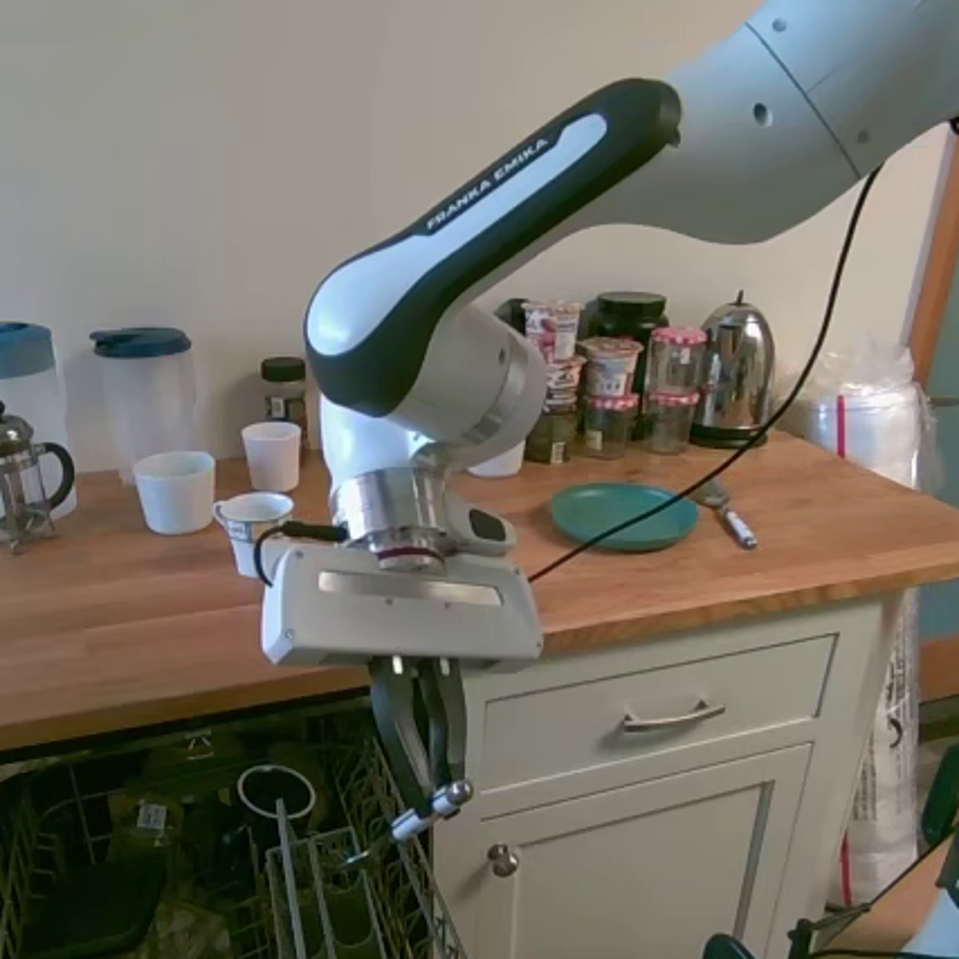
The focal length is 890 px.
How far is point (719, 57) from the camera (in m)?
0.47
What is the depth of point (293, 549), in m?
0.58
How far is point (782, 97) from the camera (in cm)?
45.6
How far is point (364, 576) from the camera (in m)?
0.59
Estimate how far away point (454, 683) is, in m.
0.59
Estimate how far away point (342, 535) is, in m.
0.62
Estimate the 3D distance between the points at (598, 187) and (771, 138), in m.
0.09
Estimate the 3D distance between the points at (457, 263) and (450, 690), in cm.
26.9
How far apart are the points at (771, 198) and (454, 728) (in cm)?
36.1
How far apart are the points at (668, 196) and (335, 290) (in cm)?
19.6
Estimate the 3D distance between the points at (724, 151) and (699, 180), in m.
0.02
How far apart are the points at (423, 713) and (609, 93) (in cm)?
37.5
